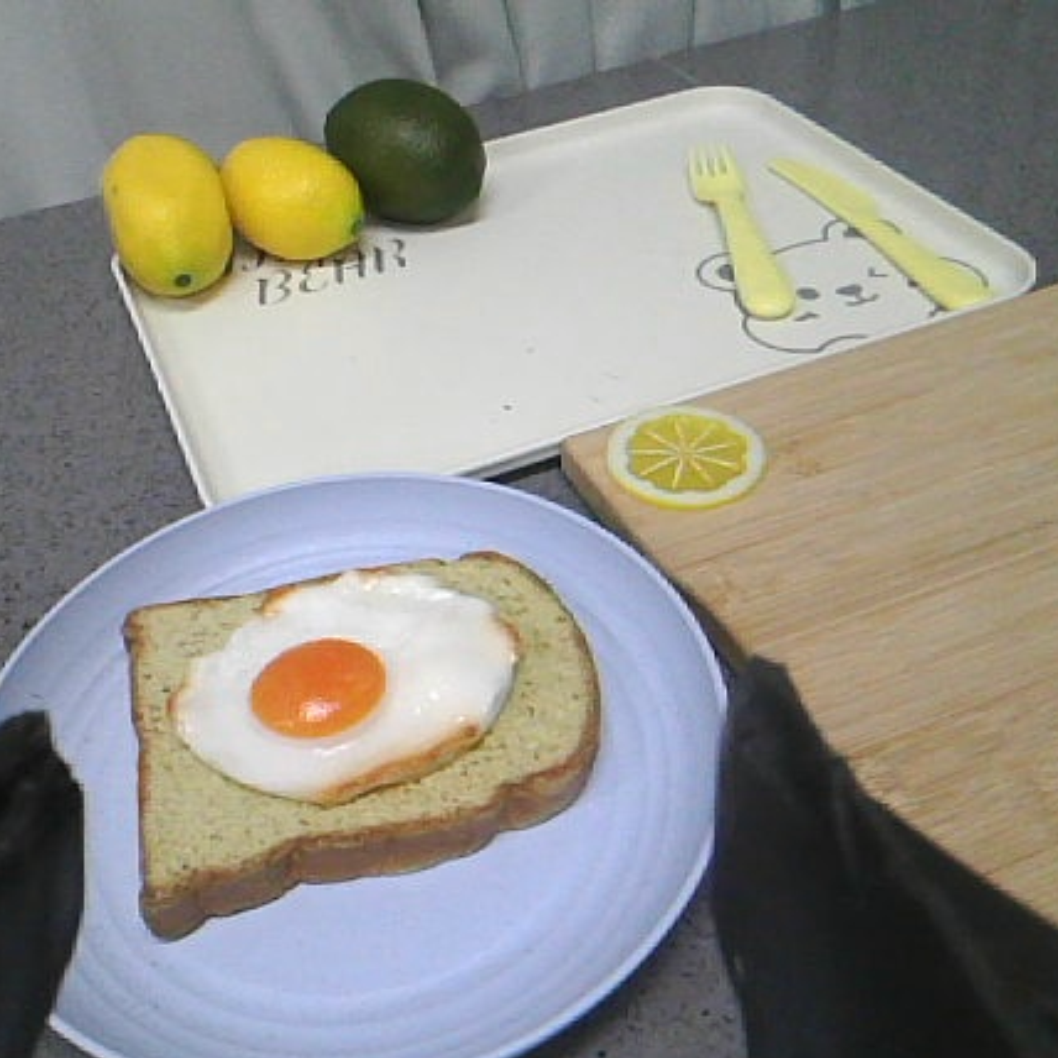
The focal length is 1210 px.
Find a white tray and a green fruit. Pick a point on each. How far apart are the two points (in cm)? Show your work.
White tray: at (456, 347), depth ≈ 55.0 cm
Green fruit: at (401, 134), depth ≈ 59.8 cm
Offset in the image plane ≈ 11.5 cm
Depth offset = 59.8 − 55.0 = 4.8 cm
Distance = √(offset in the image plane² + depth offset²) = √(11.5² + 4.8²) = 12.5 cm
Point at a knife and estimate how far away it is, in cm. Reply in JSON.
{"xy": [945, 283], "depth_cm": 53.7}
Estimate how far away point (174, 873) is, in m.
0.332
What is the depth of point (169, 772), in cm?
35.7
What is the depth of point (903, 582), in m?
0.395
